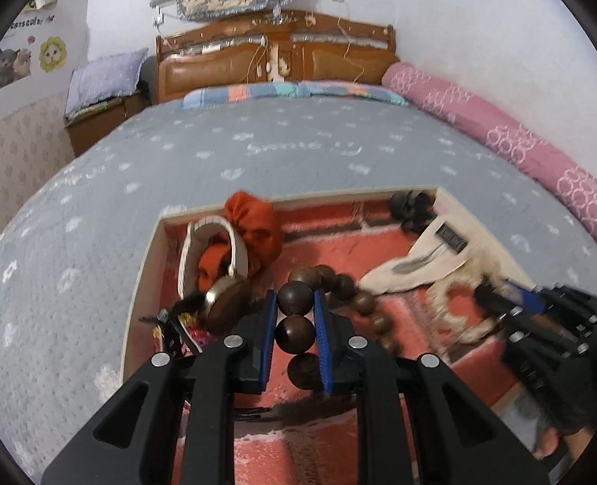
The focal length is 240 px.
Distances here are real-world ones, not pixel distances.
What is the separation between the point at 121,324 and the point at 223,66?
1643 millimetres

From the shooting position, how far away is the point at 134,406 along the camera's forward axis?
43 millimetres

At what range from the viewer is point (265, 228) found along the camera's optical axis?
16.7 centimetres

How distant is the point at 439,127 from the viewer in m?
0.752

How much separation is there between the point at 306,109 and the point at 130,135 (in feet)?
2.199

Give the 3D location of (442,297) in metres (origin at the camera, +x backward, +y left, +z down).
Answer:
(-0.159, -0.113, 0.043)

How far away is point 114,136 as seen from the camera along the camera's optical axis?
700 mm

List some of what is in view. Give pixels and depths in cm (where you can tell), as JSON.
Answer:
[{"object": "tray", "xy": [141, 286], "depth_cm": 14.5}, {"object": "orange scrunchie", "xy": [256, 224], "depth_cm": 16.8}, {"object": "beads", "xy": [295, 328], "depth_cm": 9.9}, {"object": "white band", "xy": [203, 240]}]

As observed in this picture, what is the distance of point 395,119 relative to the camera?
0.751m

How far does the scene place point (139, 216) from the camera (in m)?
0.266

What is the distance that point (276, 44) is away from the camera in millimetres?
1197

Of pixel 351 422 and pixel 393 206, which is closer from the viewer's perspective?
pixel 351 422

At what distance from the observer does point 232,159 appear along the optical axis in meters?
0.400

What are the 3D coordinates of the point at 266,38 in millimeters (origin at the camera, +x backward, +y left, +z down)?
(-1177, 210, -1398)

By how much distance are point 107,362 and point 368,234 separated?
0.271 m

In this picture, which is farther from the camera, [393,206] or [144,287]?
[393,206]

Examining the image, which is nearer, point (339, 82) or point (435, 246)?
point (435, 246)
